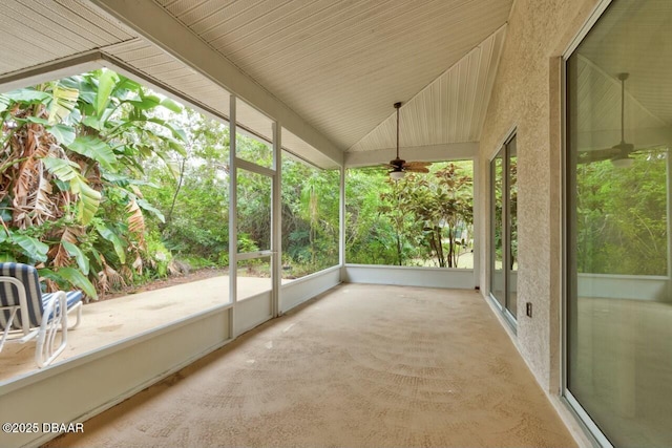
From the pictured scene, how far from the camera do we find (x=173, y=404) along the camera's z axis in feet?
7.04

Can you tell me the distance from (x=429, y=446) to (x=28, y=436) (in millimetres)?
2316

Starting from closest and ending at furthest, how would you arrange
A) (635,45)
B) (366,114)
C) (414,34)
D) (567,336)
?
(635,45), (567,336), (414,34), (366,114)

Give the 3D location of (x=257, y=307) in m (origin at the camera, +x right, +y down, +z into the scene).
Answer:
(-1.03, 1.11, 3.94)

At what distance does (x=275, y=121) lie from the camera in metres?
4.21

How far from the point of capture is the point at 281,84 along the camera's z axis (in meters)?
3.84

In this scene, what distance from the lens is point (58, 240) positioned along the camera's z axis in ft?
12.0

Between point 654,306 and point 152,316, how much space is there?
436 cm

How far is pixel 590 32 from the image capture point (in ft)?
5.72

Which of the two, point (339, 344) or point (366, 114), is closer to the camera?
point (339, 344)

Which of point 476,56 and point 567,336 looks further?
point 476,56

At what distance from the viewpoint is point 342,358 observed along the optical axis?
9.53 ft

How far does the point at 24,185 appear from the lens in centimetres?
330

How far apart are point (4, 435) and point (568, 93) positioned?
3999 millimetres

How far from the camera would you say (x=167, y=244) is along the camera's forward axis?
4254mm

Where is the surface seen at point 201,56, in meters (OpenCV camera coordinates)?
(-1.28, -1.60, 2.83)

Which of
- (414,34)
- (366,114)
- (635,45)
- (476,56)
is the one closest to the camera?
(635,45)

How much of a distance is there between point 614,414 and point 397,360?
5.30ft

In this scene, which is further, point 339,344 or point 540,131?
point 339,344

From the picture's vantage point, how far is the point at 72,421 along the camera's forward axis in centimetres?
193

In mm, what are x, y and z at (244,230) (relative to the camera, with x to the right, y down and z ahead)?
(-1135, 78, 3676)

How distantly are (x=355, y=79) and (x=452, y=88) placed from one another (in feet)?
5.72

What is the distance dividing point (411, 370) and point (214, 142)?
12.4 ft
